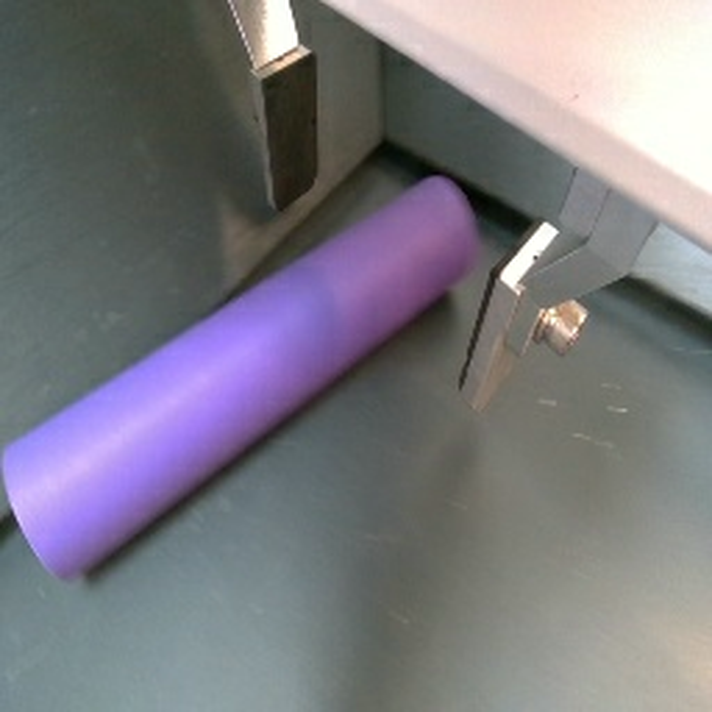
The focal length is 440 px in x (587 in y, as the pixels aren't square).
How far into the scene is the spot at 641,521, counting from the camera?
0.132 m.

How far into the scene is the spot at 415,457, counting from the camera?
0.142 m.

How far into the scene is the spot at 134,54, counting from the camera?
0.146 m.

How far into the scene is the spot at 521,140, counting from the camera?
0.183 m.

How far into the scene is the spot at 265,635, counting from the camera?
0.118 m.

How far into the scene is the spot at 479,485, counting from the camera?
0.138 m.

